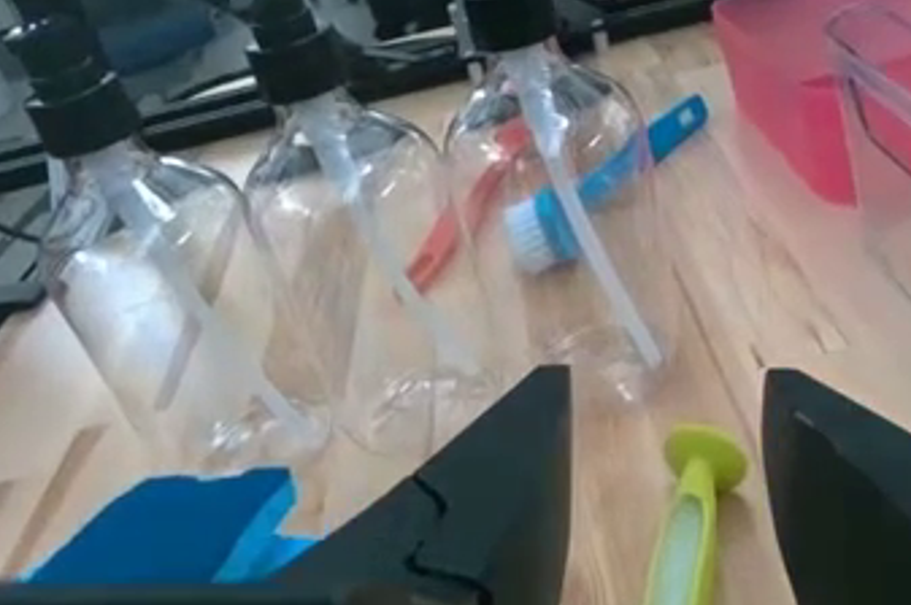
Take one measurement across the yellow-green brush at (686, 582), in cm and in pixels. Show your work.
Actual size ≈ 2.1 cm
Endpoints: (646, 576), (712, 587)
Size in the image = √((712 - 646)² + (587 - 576)²) = 67 px
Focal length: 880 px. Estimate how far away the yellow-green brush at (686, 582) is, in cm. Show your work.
Depth = focal length × actual size / size in the image = 880 × 2.1 / 67 = 27.6 cm
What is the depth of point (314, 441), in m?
0.343
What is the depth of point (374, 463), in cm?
33.6
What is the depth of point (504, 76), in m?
0.310
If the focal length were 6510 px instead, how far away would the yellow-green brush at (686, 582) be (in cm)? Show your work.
Depth = focal length × actual size / size in the image = 6510 × 2.1 / 67 = 204.0 cm
